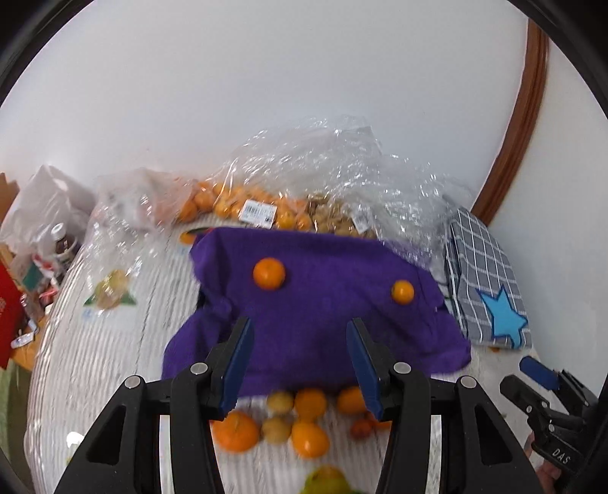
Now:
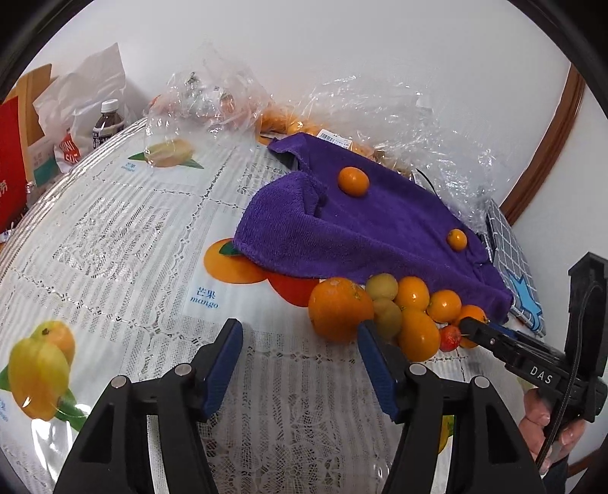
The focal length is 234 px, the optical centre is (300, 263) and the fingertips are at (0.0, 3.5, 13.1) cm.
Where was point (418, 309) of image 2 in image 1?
[308, 421]
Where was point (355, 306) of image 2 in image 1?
[235, 437]
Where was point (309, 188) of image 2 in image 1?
[208, 325]
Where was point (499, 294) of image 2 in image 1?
[451, 350]
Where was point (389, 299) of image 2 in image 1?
[278, 417]
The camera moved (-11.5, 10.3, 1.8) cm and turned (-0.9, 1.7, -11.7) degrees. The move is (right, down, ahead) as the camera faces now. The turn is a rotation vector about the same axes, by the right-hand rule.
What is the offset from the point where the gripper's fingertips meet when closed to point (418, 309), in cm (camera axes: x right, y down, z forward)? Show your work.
Same point in image 1: (308, 421)
Lens distortion: too large to triangulate
Depth by eye ≈ 15.8 cm
Right of the camera ≈ 8.9 cm
Down from the camera ≈ 3.5 cm
From the fingertips = (right, down, depth) - fingertips = (8.9, 3.5, 15.8) - (0.0, 3.5, 13.1) = (8.9, 0.0, 2.7) cm
Between the fingers? no
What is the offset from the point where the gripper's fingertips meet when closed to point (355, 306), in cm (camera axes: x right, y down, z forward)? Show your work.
Same point in image 1: (235, 437)
Lens distortion: too large to triangulate
Depth by eye ≈ 12.8 cm
Right of the camera = (x - centre x) * depth / focal length = (355 - 300) * 12.8 / 234 = 3.0 cm
Down from the camera = (y - centre y) * depth / focal length = (306 - 263) * 12.8 / 234 = 2.4 cm
From the fingertips = (right, down, depth) - fingertips = (3.0, 2.4, 12.8) - (0.0, 3.5, 13.1) = (3.0, -1.1, -0.3) cm
Between the fingers? maybe
